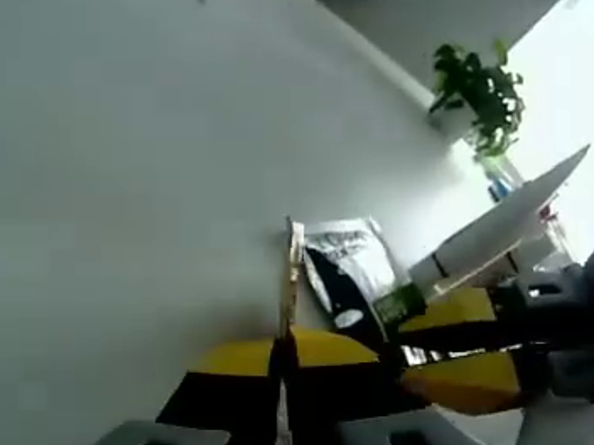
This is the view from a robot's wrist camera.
Could you check if the white tube seen at 510,228 is closer to the camera than 450 mm? (Y/N)
Y
Say the depth of the spot at 286,39. (in millimeters) Just the number.
466
Work out how far the spot at 309,186 is from the camera's viewpoint. (in millimeters) Just the number.
268
between the spot at 473,381 and the spot at 545,130 which is further from camera
spot at 545,130
From the camera, how far is the spot at 451,216? (in millimeters) Just the number.
516
Give me the direct distance from the spot at 451,216 to the white tube seen at 510,228. (in millimeters) Just the number.
296
